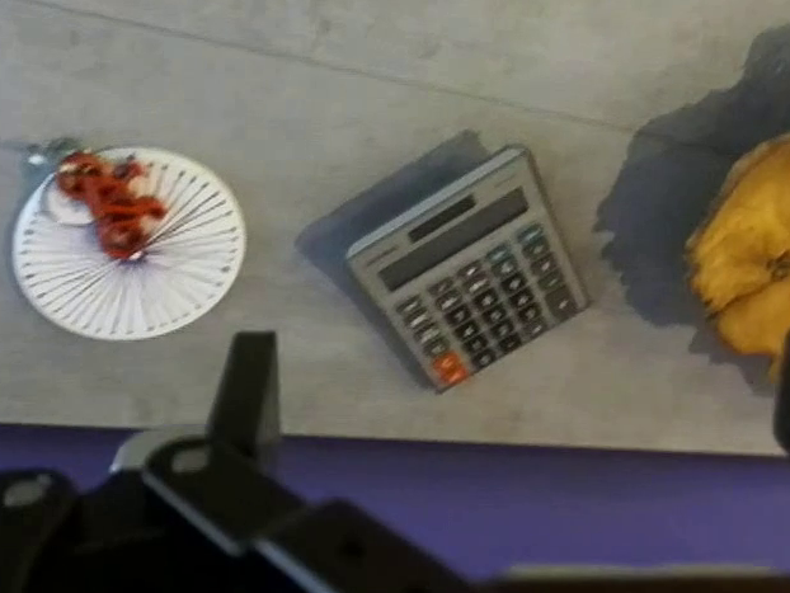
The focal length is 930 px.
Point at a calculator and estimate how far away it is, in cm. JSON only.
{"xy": [474, 272], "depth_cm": 48.5}
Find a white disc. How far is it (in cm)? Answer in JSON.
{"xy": [168, 285], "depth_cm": 44.8}
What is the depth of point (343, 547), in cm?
9.1
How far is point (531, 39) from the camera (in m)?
0.435
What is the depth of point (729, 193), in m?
0.454
